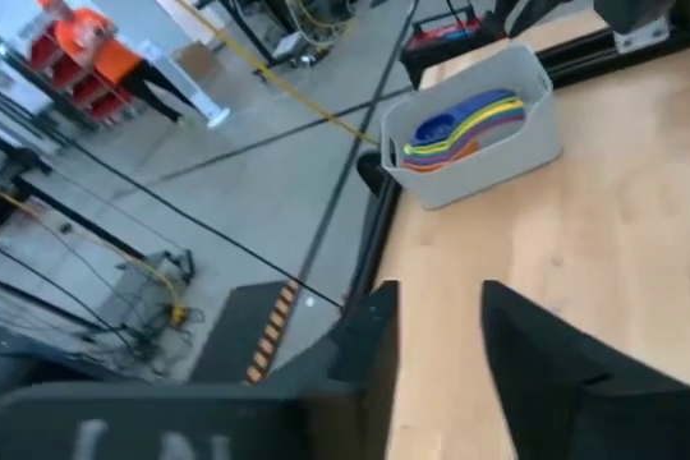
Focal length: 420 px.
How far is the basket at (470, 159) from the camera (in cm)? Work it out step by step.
Physical size ≈ 18.9 cm
Opposite edges: (387, 173), (552, 92)
Size in pixels = √((552 - 387)² + (173 - 92)²) = 184 px
Distance from the camera = focal length · physical size / size in pixels = 420 · 18.9 / 184 = 43.1 cm
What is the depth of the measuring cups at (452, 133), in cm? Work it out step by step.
Physical size ≈ 15.0 cm
Opposite edges: (402, 160), (520, 99)
Size in pixels = √((520 - 402)² + (160 - 99)²) = 133 px
Distance from the camera = focal length · physical size / size in pixels = 420 · 15.0 / 133 = 47.4 cm
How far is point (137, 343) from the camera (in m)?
2.228
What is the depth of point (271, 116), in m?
3.521
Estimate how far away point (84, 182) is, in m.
5.000
